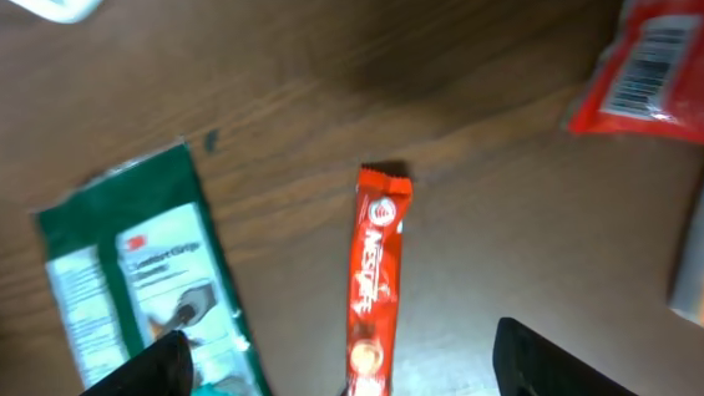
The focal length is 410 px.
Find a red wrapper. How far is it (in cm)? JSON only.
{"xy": [384, 191], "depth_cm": 22.8}
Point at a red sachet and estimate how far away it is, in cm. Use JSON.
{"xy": [662, 89], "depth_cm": 17.6}
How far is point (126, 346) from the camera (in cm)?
26.5
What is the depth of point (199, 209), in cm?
25.9
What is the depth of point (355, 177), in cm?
23.8
